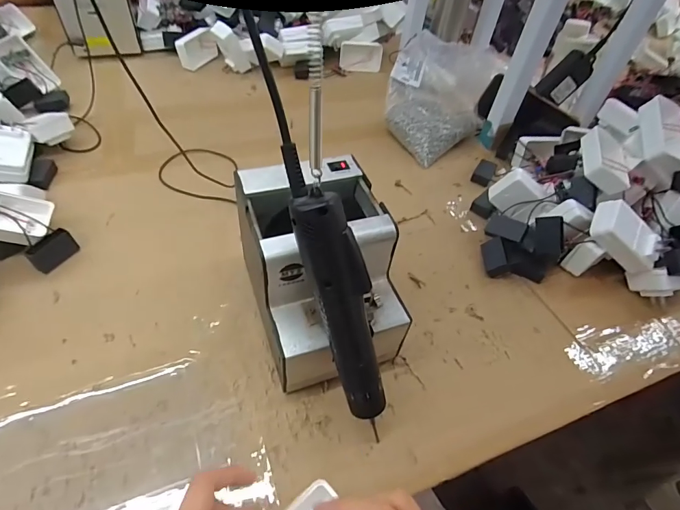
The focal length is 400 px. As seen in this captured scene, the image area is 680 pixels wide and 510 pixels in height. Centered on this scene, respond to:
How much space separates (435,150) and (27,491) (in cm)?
64.9

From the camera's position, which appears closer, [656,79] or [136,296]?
[136,296]

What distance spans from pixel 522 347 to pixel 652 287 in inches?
7.46

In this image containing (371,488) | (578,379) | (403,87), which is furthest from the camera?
(403,87)

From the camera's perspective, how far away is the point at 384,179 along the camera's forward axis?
0.628 meters

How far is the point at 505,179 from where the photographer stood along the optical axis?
0.543 metres

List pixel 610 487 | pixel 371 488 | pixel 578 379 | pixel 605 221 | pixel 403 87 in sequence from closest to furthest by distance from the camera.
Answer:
1. pixel 371 488
2. pixel 578 379
3. pixel 605 221
4. pixel 403 87
5. pixel 610 487

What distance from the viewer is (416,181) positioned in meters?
0.636

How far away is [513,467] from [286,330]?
117.3cm

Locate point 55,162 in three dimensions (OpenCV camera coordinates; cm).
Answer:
(-41.6, -13.5, 57.9)

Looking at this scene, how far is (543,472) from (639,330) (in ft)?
3.016

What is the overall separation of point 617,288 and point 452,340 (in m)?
0.251

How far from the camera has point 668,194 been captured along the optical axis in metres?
0.529

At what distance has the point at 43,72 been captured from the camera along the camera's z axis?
27.03 inches

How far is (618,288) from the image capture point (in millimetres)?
519

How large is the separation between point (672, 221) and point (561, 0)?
1.089 feet

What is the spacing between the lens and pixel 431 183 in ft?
2.091

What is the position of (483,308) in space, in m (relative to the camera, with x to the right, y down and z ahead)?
(0.174, 0.064, 0.480)

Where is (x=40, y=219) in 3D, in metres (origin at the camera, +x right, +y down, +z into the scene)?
(-0.354, -0.043, 0.468)

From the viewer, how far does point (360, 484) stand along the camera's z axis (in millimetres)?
349

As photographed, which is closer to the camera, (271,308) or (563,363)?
(271,308)

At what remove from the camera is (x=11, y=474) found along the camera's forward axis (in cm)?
32.6
